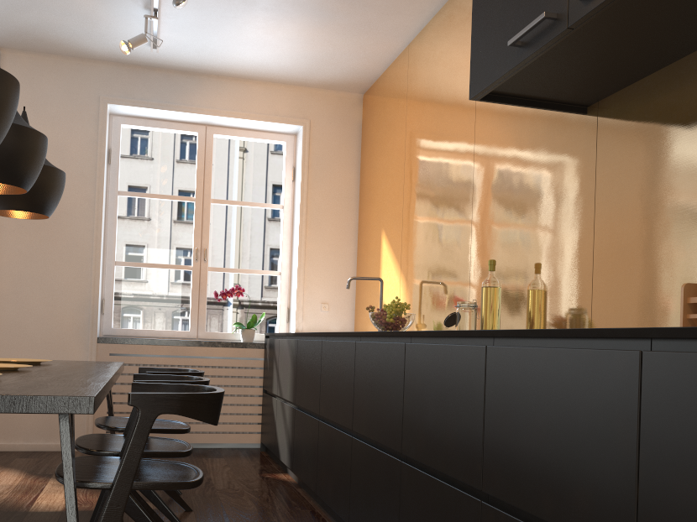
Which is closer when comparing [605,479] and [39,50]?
[605,479]

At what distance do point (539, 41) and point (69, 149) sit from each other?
4008 millimetres

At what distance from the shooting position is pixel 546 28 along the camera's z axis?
2229mm

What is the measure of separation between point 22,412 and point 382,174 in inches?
149

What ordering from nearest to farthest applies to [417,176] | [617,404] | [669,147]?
[617,404] → [669,147] → [417,176]

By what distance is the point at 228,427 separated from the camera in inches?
214

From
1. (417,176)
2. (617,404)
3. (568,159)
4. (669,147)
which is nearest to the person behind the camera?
(617,404)

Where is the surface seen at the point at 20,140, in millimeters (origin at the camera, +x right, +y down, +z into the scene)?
(-1274, -465, 2936)

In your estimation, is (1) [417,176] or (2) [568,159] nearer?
(2) [568,159]

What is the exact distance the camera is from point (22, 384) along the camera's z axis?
2.19m

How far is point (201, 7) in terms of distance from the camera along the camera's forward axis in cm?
453

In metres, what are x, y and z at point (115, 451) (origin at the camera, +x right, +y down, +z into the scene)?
(-0.87, 0.71, 2.71)

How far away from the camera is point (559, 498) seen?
1.53 meters

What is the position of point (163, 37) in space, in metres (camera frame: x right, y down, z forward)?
(-1.21, -1.45, 5.00)

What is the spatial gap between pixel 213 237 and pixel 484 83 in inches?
2136

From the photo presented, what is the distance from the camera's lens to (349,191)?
19.3 feet

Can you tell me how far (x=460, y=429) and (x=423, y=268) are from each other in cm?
240

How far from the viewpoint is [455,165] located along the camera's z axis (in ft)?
13.3

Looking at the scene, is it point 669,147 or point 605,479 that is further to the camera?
point 669,147

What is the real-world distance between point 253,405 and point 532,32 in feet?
12.8

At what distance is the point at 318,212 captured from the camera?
5.79 metres

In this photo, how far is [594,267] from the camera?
2.70 metres

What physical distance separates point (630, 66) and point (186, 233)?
179 ft
